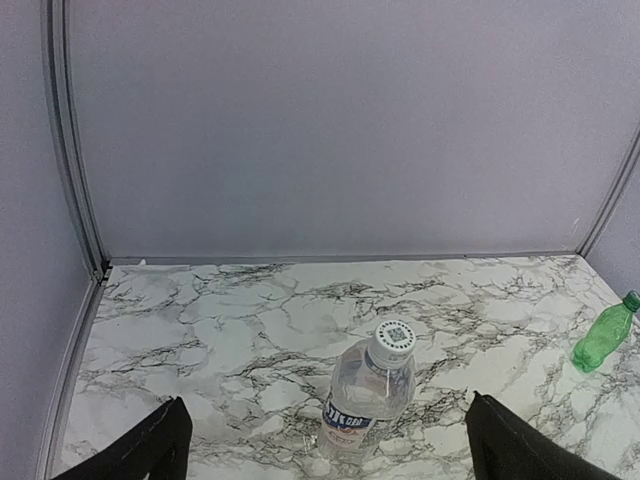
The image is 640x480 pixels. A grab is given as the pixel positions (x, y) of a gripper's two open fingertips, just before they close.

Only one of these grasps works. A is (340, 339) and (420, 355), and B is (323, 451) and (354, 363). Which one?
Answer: A

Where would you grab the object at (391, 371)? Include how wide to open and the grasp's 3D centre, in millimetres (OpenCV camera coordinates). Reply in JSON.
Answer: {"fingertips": [[327, 342], [435, 388]], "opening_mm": 88, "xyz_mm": [40, 87, 234]}

